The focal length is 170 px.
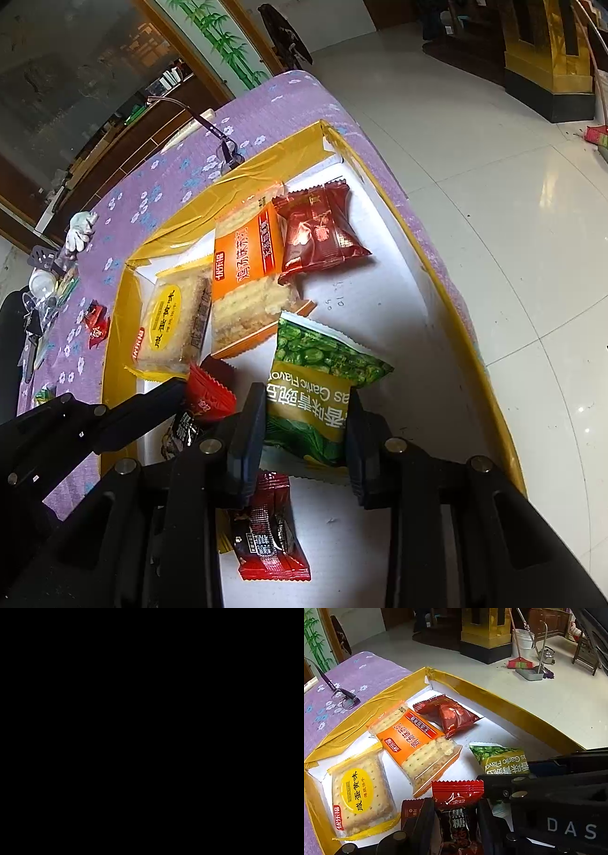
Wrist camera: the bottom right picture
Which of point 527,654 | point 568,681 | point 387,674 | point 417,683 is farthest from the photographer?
point 527,654

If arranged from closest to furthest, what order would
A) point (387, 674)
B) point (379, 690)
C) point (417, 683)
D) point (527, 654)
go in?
1. point (417, 683)
2. point (379, 690)
3. point (387, 674)
4. point (527, 654)

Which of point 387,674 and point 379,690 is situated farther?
point 387,674

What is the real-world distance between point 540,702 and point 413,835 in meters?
1.62

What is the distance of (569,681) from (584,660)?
3.503 ft

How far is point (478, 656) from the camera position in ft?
6.50

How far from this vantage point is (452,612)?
251.7cm

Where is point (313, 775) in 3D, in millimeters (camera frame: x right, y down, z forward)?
(-191, 50, 168)

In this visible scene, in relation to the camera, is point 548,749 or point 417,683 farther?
point 417,683

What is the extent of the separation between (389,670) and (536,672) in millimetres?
1761

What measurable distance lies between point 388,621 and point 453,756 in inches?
194.68

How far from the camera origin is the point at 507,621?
1710 mm

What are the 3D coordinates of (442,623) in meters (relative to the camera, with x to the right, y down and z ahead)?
(-0.233, -1.967, 2.666)

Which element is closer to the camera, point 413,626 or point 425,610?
point 425,610

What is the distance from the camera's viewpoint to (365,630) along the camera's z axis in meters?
3.39

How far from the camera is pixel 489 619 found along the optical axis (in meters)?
1.56

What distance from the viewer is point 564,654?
7.739ft

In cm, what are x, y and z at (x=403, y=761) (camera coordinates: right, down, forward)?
(-5.3, 3.0, 16.6)

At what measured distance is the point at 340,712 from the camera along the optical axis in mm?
279

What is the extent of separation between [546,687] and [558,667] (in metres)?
0.73

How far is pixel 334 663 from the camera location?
3.225ft

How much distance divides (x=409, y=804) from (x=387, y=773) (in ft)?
0.16

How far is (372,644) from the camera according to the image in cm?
307.1
